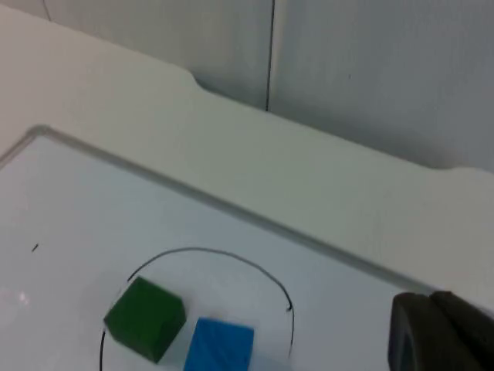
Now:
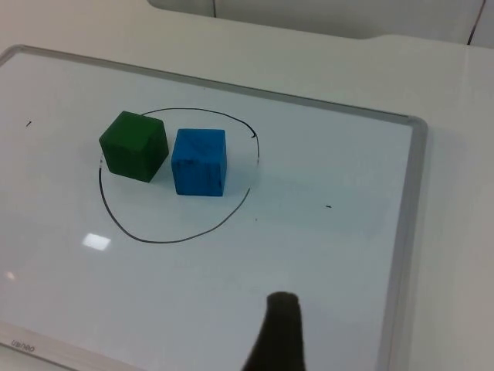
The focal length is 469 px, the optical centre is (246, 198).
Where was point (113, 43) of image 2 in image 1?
[147, 137]
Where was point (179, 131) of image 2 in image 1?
[199, 322]
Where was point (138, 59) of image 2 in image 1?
[171, 164]
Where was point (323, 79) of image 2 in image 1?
[380, 227]
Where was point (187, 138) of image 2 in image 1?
[207, 335]
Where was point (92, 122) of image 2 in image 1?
[106, 257]
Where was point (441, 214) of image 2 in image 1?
out of view
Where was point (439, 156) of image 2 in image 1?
out of view
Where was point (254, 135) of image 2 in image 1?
[290, 307]
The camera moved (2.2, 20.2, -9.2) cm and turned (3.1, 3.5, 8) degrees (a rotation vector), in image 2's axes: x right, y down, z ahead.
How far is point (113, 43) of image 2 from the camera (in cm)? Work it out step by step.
In image 1: (147, 137)
Lens distortion: small
Without the rotation = (147, 137) rotated by (-3.1, -3.5, -8) degrees = (111, 178)
Disparity in y = 178 - 43 = 135 px
Pixels from centre = 178 - 198 = -20 px
Depth = (focal length × move down - pixels from centre × move ahead) / disparity = (469 × 20.2 - (-20) × (-9.2)) / 135 = (9473.8 - 184) / 135 = 9289.8 / 135 = 68.8 cm
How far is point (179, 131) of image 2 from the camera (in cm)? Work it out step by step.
In image 1: (199, 322)
Lens distortion: small
Without the rotation = (199, 322) rotated by (-3.1, -3.5, -8) degrees = (189, 358)
Disparity in y = 358 - 131 = 227 px
Pixels from centre = 358 - 198 = 160 px
Depth = (focal length × move down - pixels from centre × move ahead) / disparity = (469 × 20.2 - 160 × (-9.2)) / 227 = (9473.8 - (-1472)) / 227 = 10945.8 / 227 = 48.2 cm
